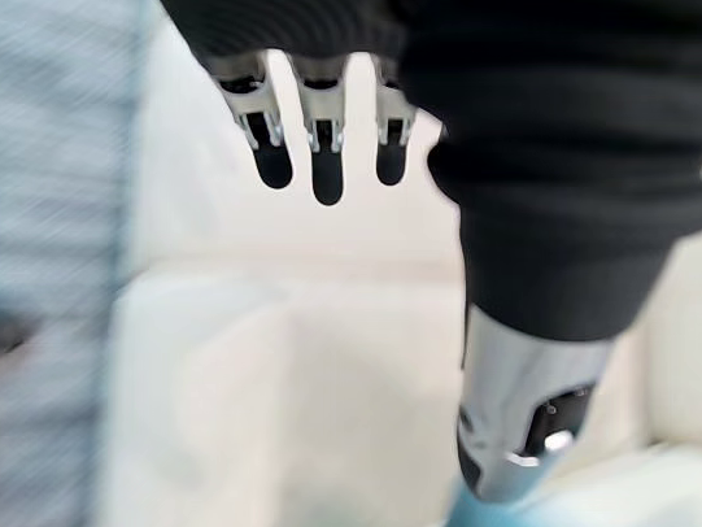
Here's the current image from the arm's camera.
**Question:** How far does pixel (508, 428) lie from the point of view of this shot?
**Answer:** approx. 7.6 cm

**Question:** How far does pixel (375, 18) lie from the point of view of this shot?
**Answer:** approx. 6.3 cm

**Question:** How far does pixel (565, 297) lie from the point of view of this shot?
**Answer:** approx. 5.9 cm

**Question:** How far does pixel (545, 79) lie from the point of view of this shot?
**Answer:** approx. 4.6 cm

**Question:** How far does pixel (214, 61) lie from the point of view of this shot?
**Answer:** approx. 9.8 cm

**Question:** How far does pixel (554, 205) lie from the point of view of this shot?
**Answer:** approx. 5.1 cm

